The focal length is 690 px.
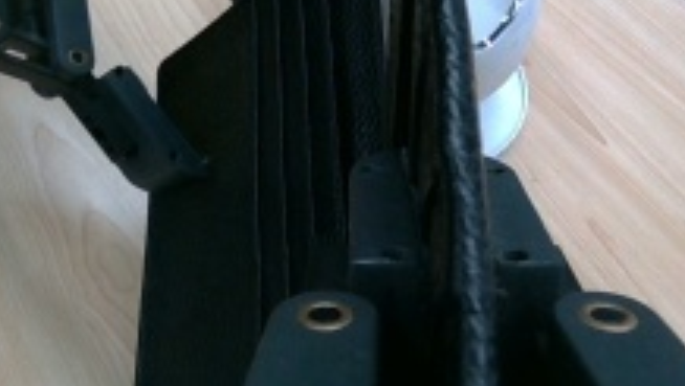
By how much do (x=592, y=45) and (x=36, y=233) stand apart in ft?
1.180

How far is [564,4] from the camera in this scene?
0.476 m

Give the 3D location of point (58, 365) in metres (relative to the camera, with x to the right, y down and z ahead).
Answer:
(-0.108, 0.066, 0.268)

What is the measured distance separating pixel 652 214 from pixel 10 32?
32.5 cm

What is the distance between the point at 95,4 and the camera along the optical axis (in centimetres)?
38.5

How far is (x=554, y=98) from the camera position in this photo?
0.414 meters

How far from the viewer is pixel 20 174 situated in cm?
31.3

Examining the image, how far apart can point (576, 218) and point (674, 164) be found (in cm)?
8.9

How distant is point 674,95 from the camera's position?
440 mm

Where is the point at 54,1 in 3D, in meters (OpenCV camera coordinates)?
(-0.082, -0.055, 0.195)

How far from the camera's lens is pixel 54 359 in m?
0.269

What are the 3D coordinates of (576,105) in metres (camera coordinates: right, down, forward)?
(0.145, -0.055, 0.414)

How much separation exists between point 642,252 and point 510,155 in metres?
0.086

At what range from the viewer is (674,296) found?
34.3cm

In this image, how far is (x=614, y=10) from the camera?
48.4 centimetres

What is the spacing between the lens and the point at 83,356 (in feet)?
0.890

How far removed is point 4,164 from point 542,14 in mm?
346
